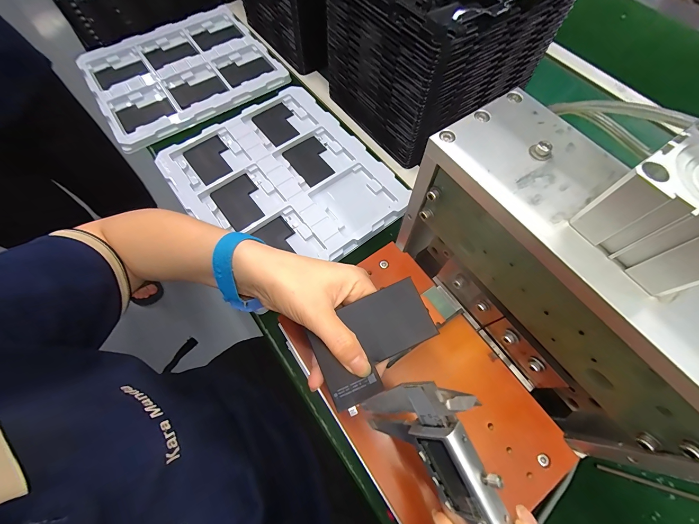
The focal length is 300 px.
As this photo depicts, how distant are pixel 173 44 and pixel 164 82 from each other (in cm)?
14.9

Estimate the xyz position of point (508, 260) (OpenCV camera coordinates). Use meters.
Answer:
(0.099, -0.001, 0.186)

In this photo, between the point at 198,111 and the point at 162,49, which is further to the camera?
the point at 162,49

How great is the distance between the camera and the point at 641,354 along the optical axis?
146mm

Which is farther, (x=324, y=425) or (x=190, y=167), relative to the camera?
(x=190, y=167)

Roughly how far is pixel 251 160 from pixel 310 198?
0.119 m

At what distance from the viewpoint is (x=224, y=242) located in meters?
0.239

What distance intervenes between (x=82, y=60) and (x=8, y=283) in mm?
605

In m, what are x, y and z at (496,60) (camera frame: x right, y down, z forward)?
(0.197, -0.270, 0.399)

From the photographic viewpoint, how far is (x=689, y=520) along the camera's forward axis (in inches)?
11.79

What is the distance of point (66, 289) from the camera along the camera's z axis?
232 millimetres

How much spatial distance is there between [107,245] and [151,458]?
0.687 feet

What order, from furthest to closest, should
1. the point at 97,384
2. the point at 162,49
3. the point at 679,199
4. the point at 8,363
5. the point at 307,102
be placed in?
1. the point at 162,49
2. the point at 307,102
3. the point at 97,384
4. the point at 8,363
5. the point at 679,199

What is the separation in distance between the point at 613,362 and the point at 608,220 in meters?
0.080

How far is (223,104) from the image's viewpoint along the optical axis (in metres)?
0.532

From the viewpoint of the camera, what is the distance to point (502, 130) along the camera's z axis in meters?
0.186

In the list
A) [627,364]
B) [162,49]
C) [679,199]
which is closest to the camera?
[679,199]

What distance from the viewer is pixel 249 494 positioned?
22.6cm

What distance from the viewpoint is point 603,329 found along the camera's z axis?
0.157 m

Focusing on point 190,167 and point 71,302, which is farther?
point 190,167

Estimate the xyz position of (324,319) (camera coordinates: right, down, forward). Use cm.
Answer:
(-1.7, 3.9, 20.1)

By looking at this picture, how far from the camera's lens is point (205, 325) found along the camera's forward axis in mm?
1230

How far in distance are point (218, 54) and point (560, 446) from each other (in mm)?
773
